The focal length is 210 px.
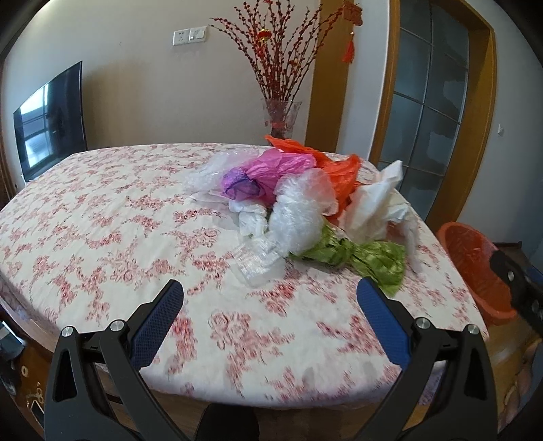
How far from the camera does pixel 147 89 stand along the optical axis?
2.551 feet

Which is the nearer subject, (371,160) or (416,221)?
(416,221)

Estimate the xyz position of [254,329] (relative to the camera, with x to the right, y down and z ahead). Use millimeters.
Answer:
(-14, 93, 161)

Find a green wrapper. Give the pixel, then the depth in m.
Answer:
(367, 257), 0.222 m

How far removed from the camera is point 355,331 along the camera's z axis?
16.2cm

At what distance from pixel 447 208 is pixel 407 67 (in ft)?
3.773

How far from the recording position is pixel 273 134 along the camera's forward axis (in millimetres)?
660

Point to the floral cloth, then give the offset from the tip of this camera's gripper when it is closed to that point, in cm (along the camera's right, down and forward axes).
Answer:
[101,237], offset (-23.6, -1.1, 9.1)

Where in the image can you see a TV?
[51, 118]

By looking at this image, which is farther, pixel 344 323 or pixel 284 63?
pixel 284 63

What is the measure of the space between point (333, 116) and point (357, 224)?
32.30 inches

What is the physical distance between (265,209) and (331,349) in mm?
181

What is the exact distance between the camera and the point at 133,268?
0.636 ft

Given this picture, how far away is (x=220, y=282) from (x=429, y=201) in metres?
1.973

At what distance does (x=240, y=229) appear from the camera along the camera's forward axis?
0.253m

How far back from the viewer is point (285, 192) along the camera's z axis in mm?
218

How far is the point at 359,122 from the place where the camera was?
89.5 cm

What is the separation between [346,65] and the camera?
71.6cm

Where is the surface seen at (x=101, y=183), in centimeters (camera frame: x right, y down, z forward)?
(-37.6, -8.2, 34.8)

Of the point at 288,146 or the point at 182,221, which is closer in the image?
the point at 182,221
